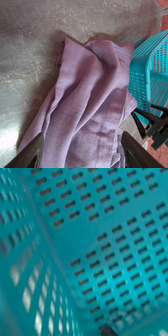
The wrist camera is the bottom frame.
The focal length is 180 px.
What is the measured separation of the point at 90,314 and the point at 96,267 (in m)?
0.041

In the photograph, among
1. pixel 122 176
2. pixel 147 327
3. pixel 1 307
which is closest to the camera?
pixel 1 307

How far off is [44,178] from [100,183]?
0.162 feet

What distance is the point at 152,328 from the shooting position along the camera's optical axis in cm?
18.8

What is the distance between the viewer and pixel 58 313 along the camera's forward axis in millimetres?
107

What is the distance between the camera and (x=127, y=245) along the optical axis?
0.586 ft

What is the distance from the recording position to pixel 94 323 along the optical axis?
0.177 meters

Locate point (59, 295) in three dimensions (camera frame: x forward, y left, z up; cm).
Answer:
(12.6, 1.8, -2.8)

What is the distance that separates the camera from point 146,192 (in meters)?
0.176

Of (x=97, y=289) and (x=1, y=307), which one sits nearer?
(x=1, y=307)

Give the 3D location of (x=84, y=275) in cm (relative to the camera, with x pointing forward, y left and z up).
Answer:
(16.8, 0.2, -1.9)

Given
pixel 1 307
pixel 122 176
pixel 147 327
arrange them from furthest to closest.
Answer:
pixel 147 327, pixel 122 176, pixel 1 307

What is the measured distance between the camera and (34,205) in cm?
14.4

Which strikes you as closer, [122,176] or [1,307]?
[1,307]

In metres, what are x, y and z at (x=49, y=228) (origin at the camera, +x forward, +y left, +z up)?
(0.151, 0.030, 0.019)

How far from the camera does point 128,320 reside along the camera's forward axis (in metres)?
0.189

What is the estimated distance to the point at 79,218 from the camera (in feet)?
0.521

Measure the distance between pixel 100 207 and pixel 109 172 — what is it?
0.030 m

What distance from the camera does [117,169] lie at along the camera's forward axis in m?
0.164

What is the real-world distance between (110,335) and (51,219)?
94mm

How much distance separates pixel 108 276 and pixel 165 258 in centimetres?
5.9

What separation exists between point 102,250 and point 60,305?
0.068m
